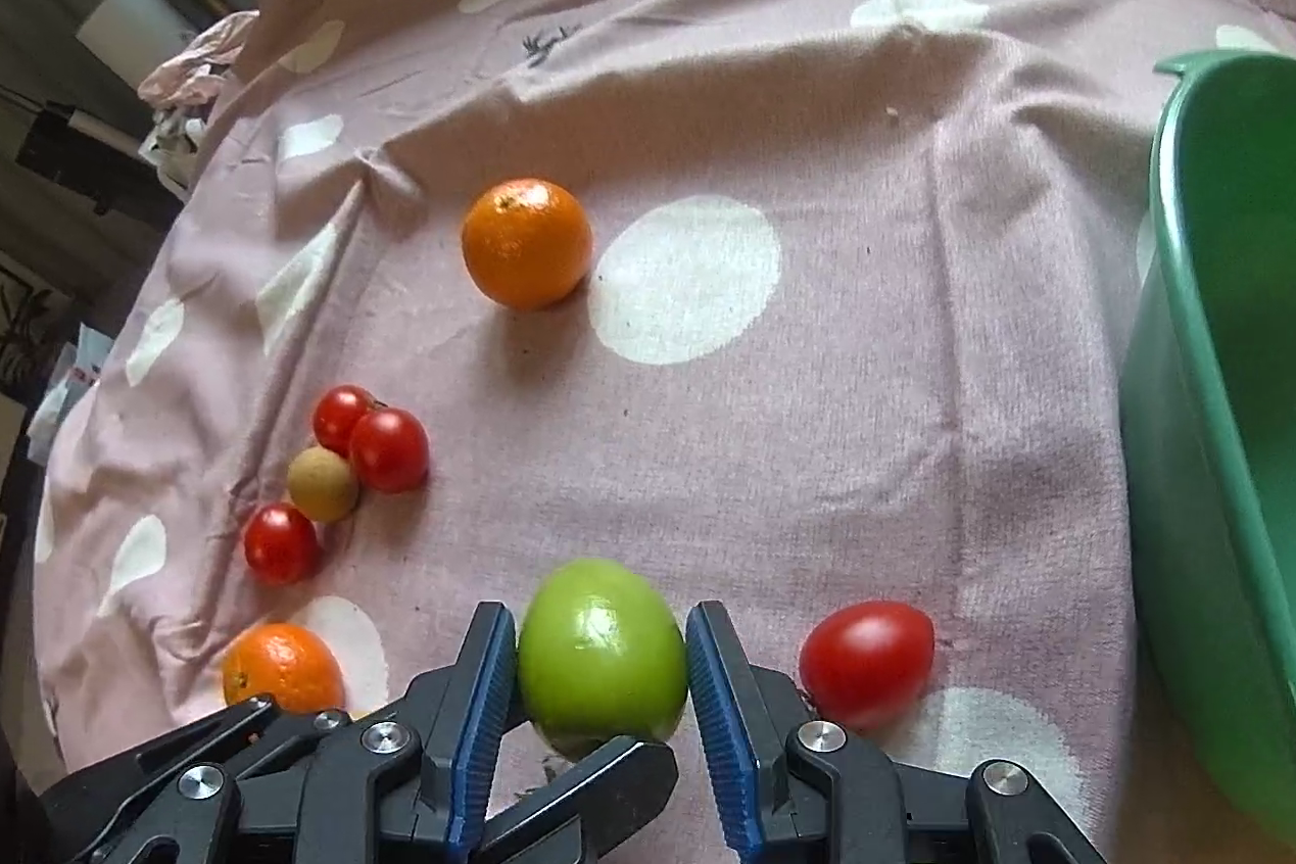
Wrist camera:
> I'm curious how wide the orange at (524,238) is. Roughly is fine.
About 0.04 metres.
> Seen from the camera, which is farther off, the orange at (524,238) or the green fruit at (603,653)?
My answer is the orange.
